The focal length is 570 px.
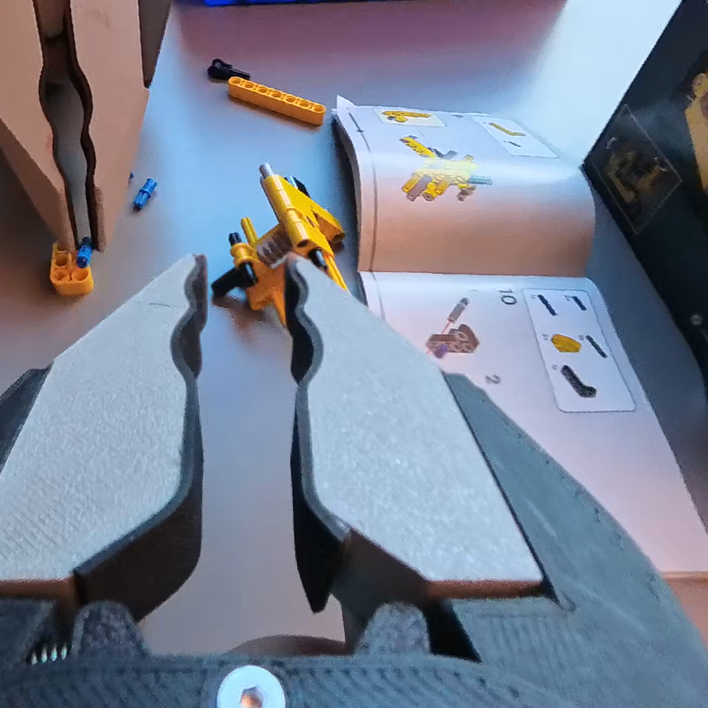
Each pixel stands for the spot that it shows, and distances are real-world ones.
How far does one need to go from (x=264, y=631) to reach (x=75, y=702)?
0.418 ft

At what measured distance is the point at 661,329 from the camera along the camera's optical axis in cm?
26.4

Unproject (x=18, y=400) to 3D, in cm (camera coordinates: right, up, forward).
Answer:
(-5.3, -0.7, 8.1)

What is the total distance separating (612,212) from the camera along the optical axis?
0.975 ft

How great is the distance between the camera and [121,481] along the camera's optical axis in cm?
7.2

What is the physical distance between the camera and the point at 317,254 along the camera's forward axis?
20.3 cm

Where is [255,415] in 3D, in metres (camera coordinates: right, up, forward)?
(-0.037, -0.022, 0.200)

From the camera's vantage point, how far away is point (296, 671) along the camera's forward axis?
5.4cm

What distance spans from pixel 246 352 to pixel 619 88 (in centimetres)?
29.4

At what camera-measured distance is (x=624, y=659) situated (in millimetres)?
65

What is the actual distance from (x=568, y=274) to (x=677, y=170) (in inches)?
2.28

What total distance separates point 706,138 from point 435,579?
0.241 metres

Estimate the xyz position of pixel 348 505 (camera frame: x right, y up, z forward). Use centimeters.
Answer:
(-0.2, -1.9, 7.5)

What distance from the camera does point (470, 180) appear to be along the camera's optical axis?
252mm

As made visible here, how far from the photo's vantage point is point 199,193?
0.251 meters

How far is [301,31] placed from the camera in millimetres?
341
